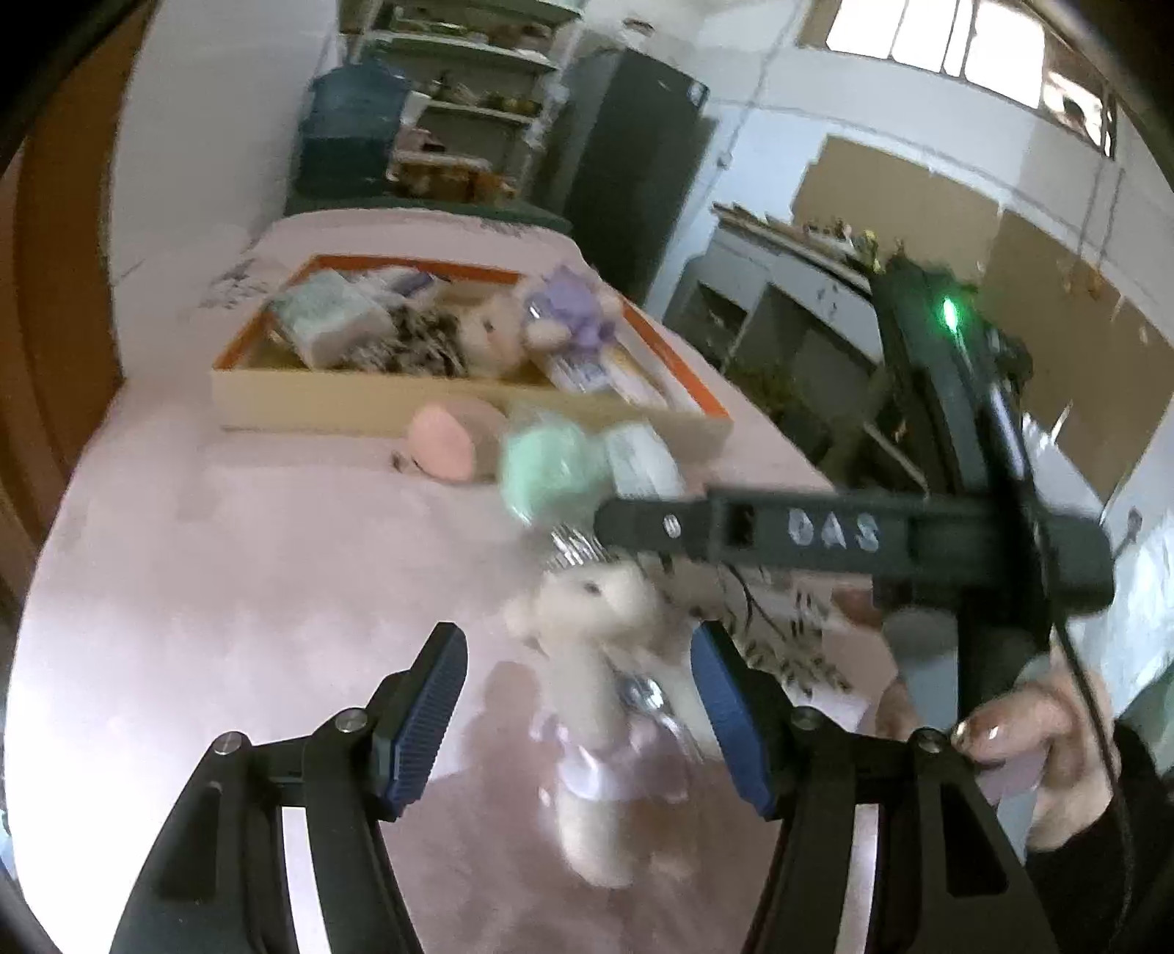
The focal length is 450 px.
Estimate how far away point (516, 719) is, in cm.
12.9
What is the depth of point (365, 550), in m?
0.156
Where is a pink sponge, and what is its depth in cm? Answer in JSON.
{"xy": [454, 439], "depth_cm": 18.0}
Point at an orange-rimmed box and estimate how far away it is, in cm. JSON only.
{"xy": [254, 395], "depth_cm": 16.5}
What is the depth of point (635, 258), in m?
2.264
